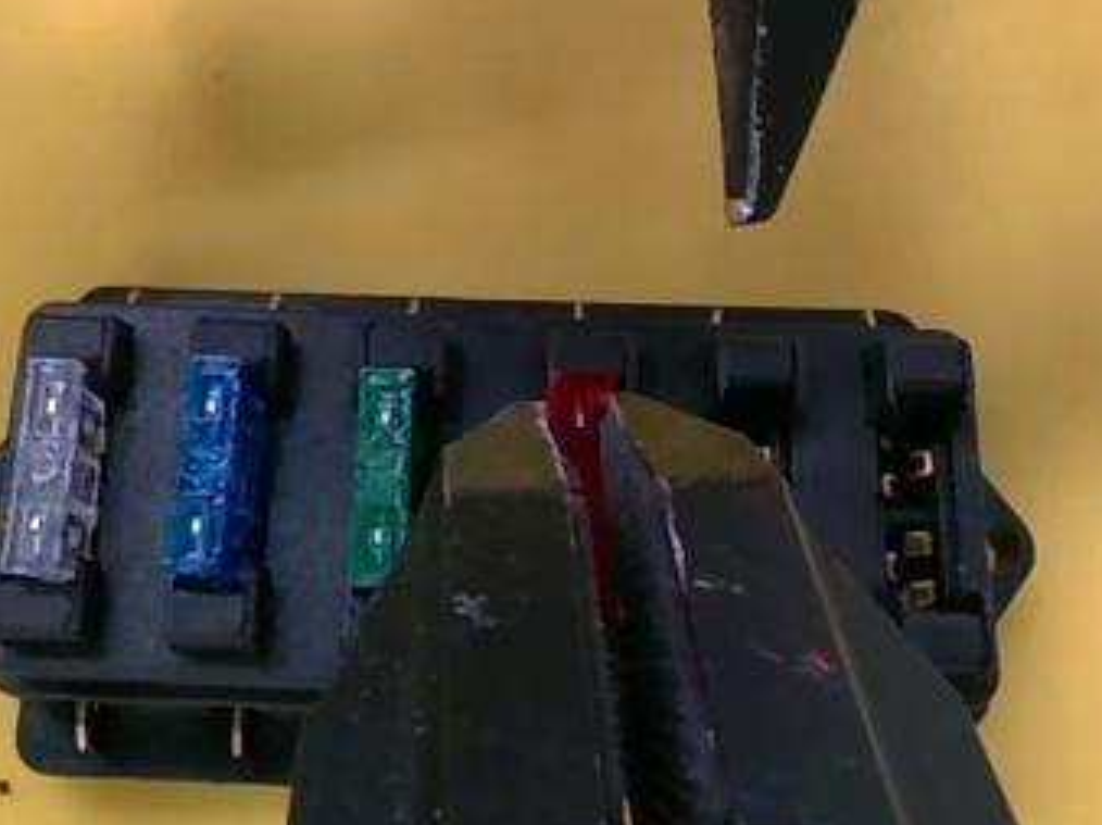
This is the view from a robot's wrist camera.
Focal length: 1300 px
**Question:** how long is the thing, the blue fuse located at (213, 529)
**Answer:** Estimated 20 millimetres.

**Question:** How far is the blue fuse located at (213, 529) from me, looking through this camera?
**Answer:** Estimated at 110 millimetres.

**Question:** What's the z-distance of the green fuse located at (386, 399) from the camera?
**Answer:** About 114 millimetres.

